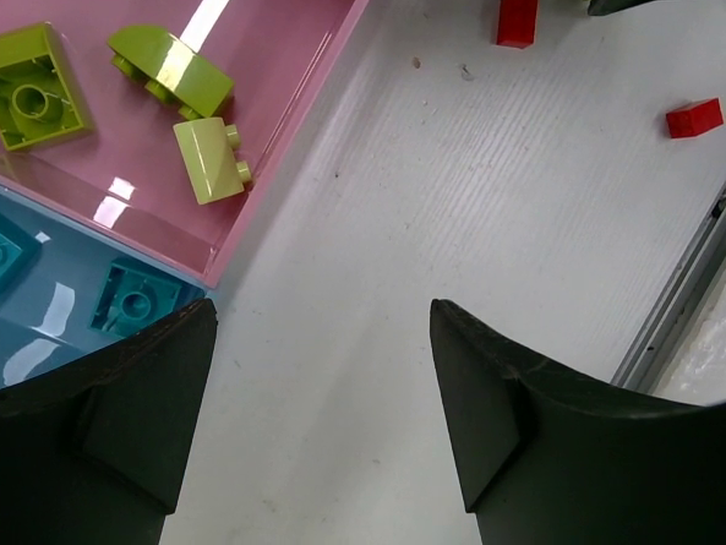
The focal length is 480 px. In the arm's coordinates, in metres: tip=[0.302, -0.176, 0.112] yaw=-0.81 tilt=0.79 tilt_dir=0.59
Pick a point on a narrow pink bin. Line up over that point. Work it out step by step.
Narrow pink bin: pixel (276, 21)
Going straight down, the gripper lands at: (293, 268)
Offset right in the picture ≈ -0.007 m
Offset up in the picture ≈ 0.119 m
Picture right, in the arm's axes = (cos(yaw), sin(yaw)) = (cos(-0.81), sin(-0.81)) = (0.689, -0.724)
Picture up, in the arm's axes = (-sin(yaw), cos(yaw)) = (0.724, 0.689)
Move = offset right * picture right + offset up * picture up = -0.007 * (0.689, -0.724) + 0.119 * (0.724, 0.689) = (0.081, 0.087) m
New position = tip + move = (0.302, -0.176) + (0.081, 0.087) = (0.383, -0.089) m
Distance to move = sqrt(0.081^2 + 0.087^2) = 0.119 m
Lined up before the move (within 0.02 m)? 0.119 >= 0.02, so no
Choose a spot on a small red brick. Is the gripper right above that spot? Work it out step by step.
Small red brick: pixel (518, 6)
Going straight down, the gripper lands at: (293, 268)
Offset right in the picture ≈ 0.116 m
Offset up in the picture ≈ 0.133 m
Picture right, in the arm's axes = (cos(yaw), sin(yaw)) = (cos(-0.81), sin(-0.81)) = (0.689, -0.724)
Picture up, in the arm's axes = (-sin(yaw), cos(yaw)) = (0.724, 0.689)
Move = offset right * picture right + offset up * picture up = 0.116 * (0.689, -0.724) + 0.133 * (0.724, 0.689) = (0.176, 0.008) m
New position = tip + move = (0.302, -0.176) + (0.176, 0.008) = (0.478, -0.168) m
Distance to move = sqrt(0.176^2 + 0.008^2) = 0.176 m
Lined up (within 0.02 m)? 0.176 >= 0.02, so no
